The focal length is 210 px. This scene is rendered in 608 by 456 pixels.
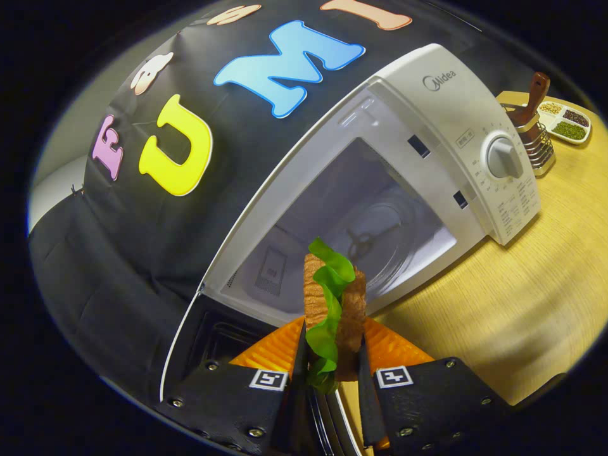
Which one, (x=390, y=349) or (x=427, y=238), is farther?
(x=427, y=238)

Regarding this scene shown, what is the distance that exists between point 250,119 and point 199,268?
0.60m

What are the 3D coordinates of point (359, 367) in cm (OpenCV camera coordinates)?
(2.5, 7.9, 7.7)

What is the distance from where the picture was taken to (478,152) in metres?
0.10

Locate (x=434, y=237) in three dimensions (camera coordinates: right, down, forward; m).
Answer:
(0.159, 0.013, 0.211)

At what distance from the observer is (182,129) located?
0.45 metres

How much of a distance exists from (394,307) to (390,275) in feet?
0.21

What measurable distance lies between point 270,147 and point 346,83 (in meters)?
0.26

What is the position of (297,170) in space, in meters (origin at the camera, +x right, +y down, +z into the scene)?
(-0.006, -0.053, 0.162)

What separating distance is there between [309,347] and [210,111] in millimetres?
612

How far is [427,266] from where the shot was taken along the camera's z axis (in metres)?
0.20

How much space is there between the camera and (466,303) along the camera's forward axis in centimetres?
15.8

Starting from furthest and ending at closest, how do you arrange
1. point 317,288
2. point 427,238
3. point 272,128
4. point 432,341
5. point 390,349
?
1. point 272,128
2. point 427,238
3. point 432,341
4. point 317,288
5. point 390,349

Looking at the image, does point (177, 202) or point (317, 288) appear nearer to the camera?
point (317, 288)

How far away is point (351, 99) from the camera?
12.1 centimetres

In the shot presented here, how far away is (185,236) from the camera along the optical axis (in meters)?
0.62

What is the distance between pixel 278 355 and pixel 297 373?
0.060 feet

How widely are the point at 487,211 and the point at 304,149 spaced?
17.9 cm

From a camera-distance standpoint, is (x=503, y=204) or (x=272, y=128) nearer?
(x=503, y=204)

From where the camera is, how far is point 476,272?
0.17m

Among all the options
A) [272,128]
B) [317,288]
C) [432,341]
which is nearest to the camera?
[317,288]

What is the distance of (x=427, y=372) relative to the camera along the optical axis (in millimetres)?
51

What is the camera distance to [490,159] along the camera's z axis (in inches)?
3.76
